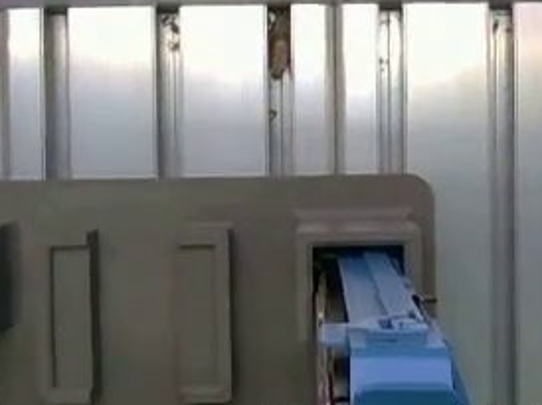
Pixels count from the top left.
measured depth of the point at [125, 273] (cm)	28.2
the point at [52, 149] distance from viewpoint (cm)	29.1
the point at [86, 356] ↔ the point at [52, 149] distance (cm)	7.4
range to the point at [260, 93] (cm)	28.1
the point at [465, 206] depth estimate (cm)	28.0
